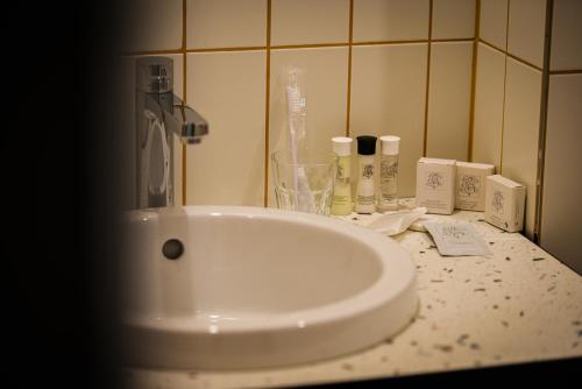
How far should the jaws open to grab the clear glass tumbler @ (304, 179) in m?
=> About 0.09 m, judging by the image.
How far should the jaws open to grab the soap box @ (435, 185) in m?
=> About 0.05 m, judging by the image.
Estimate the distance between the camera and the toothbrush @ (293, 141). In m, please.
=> Roughly 1.41 m from the viewpoint.
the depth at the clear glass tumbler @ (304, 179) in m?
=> 1.39 m.
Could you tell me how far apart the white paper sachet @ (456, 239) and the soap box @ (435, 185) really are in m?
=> Approximately 0.11 m.
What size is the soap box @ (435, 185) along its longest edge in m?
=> It measures roughly 0.07 m.
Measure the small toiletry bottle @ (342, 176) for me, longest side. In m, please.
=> 0.09 m or so.
